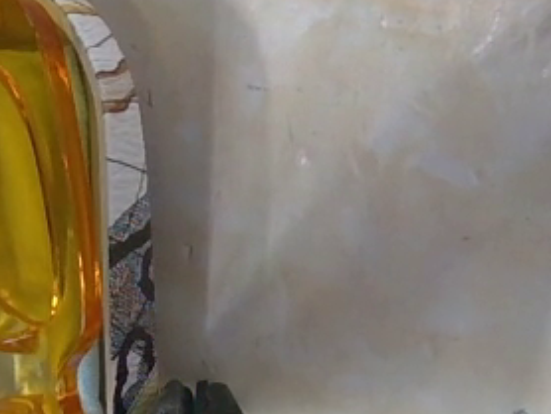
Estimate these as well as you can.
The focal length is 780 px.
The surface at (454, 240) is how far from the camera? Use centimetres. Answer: 12.2 centimetres
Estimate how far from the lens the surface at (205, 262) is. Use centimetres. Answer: 14.1 centimetres
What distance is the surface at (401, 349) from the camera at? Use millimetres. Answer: 130 millimetres
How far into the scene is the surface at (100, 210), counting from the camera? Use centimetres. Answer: 11.7 centimetres
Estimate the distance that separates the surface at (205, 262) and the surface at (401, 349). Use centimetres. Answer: 3.8 centimetres
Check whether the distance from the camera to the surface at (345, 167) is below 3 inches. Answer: No
